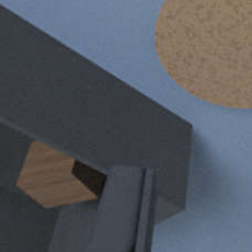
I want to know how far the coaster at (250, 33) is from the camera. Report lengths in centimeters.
Its depth is about 23.8 centimeters.
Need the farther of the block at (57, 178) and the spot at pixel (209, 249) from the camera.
The spot at pixel (209, 249) is the farther one.
